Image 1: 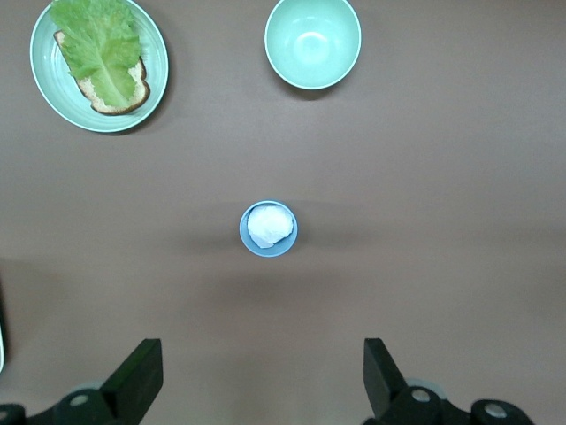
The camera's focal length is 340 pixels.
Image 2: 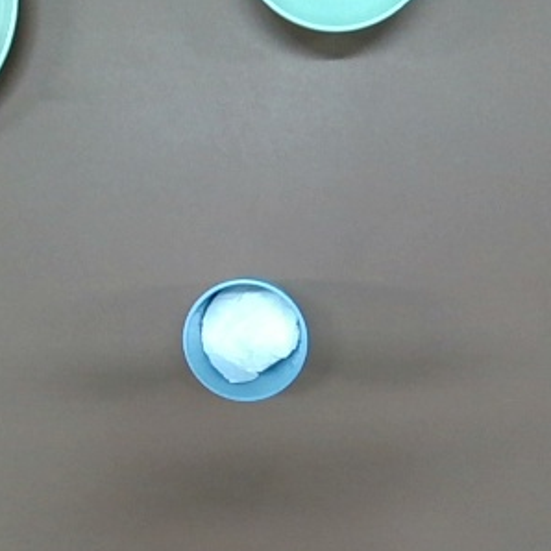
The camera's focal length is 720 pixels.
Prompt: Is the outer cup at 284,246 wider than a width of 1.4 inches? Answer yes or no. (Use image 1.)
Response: Yes

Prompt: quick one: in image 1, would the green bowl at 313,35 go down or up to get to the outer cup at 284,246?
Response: Down

